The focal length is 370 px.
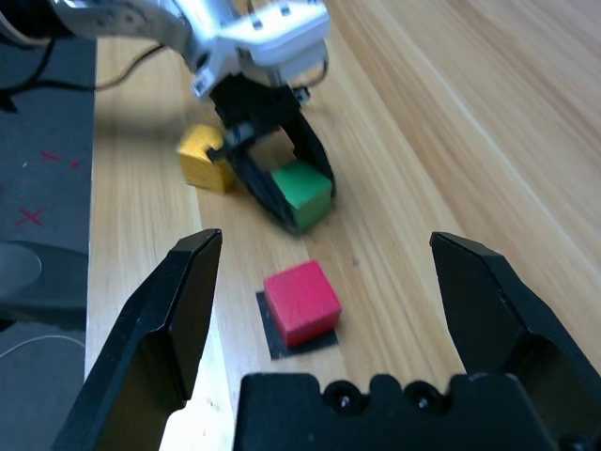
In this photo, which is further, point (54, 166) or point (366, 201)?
point (54, 166)

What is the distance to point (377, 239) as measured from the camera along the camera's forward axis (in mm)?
310

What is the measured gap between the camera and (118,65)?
43.0 centimetres

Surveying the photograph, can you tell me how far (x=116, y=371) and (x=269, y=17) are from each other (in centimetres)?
21.9

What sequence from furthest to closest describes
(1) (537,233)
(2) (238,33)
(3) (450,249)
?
1. (1) (537,233)
2. (2) (238,33)
3. (3) (450,249)

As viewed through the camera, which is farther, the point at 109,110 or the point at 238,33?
the point at 109,110

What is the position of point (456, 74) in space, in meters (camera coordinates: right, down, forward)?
(0.191, -0.178, 0.435)

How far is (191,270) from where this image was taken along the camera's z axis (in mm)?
97

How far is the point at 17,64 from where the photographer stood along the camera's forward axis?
5.232 ft

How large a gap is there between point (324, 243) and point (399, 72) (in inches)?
10.00

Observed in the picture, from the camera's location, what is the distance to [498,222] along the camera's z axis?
0.32 meters

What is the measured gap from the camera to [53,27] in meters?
0.28

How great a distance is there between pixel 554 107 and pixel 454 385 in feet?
1.50

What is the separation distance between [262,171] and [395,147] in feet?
0.51

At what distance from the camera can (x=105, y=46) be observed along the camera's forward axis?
1.472 feet

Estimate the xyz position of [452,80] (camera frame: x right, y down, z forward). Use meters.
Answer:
(0.183, -0.169, 0.430)

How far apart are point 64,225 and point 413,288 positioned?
118.0 centimetres

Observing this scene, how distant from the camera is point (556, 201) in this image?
332 mm

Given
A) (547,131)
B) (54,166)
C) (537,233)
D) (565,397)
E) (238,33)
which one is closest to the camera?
(565,397)

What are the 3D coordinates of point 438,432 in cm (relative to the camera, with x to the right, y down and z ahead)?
(2.1, 3.1, 5.5)

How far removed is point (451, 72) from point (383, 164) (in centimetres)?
17.8

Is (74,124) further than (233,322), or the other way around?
(74,124)

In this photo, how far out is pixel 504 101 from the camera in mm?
410
